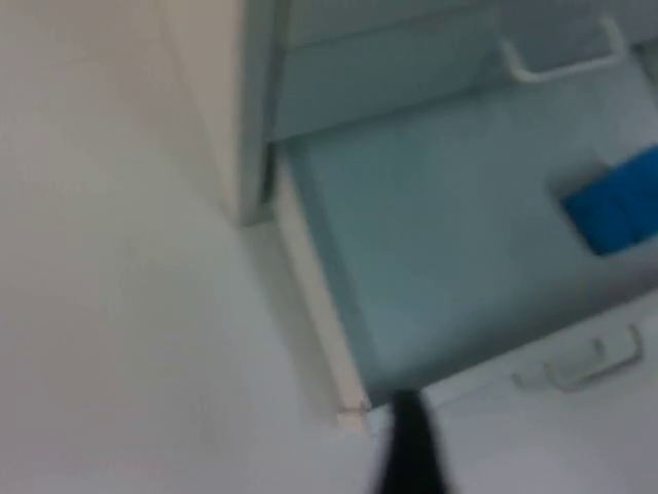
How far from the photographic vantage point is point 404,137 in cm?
45.7

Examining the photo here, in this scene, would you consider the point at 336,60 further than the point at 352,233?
No

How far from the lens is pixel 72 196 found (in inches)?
16.46

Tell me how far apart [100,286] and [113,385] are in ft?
0.208

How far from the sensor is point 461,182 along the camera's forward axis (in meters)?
0.453

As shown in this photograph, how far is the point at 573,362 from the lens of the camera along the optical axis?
41.2 cm

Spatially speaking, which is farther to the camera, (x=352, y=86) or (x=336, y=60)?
(x=352, y=86)

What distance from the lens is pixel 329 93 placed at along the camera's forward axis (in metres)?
0.306

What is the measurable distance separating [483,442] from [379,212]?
0.163m

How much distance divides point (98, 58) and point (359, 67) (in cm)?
25.1

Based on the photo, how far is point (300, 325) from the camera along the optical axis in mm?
400

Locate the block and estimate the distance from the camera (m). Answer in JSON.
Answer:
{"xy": [617, 211], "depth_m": 0.396}

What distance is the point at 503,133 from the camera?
47.0cm

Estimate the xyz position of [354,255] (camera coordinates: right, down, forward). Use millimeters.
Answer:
(14, -2, 423)

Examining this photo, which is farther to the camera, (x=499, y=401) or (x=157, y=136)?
(x=157, y=136)

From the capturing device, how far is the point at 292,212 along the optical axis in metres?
0.377

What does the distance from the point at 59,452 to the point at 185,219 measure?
15.9cm

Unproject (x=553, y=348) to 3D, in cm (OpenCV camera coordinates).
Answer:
(13.6, 5.6, 39.2)
